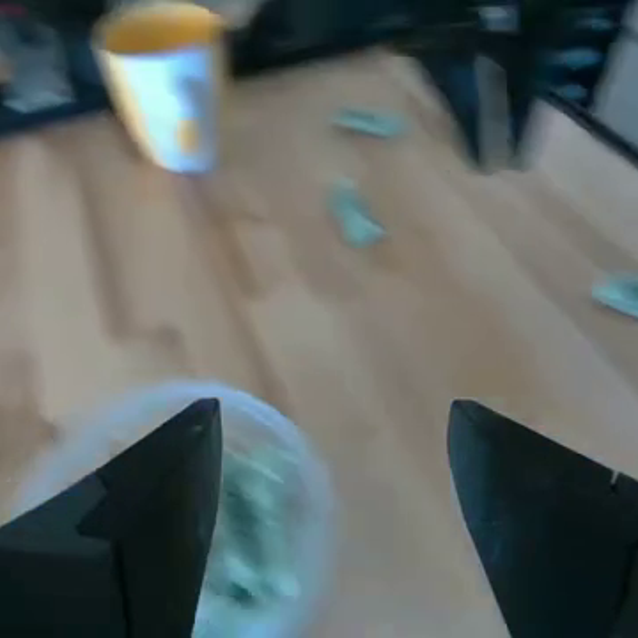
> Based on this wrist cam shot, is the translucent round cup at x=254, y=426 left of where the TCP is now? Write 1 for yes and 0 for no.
1
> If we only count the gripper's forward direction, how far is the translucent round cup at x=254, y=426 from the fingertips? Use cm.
About 9.9 cm.
